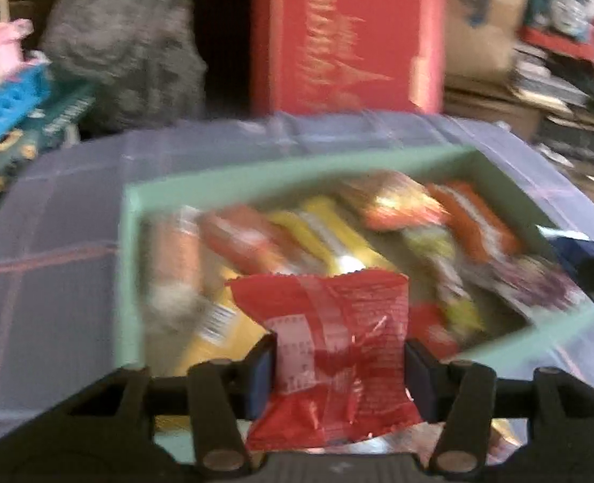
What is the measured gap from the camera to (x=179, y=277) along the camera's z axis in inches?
11.56

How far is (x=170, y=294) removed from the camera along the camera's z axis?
0.938ft

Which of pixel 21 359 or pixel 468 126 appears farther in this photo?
pixel 468 126

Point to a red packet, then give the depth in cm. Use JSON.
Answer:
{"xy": [335, 355], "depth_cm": 12.9}

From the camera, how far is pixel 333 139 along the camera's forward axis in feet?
1.696

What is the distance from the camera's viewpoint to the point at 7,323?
28.2 cm

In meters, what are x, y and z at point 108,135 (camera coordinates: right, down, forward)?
(-0.538, -0.298, 1.007)

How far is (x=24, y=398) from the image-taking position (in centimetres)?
23.4

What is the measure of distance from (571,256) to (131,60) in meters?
0.995

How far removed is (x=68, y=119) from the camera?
75.7 cm

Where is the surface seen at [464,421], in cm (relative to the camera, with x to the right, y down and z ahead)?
(3.3, 3.6, 6.8)

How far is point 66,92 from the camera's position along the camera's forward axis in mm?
800

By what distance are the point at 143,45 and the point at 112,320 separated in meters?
0.792

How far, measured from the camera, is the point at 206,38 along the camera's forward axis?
0.804 meters

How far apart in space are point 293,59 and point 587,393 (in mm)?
658

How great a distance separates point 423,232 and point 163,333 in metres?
0.234

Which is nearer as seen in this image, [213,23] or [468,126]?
[468,126]

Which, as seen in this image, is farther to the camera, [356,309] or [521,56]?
[521,56]
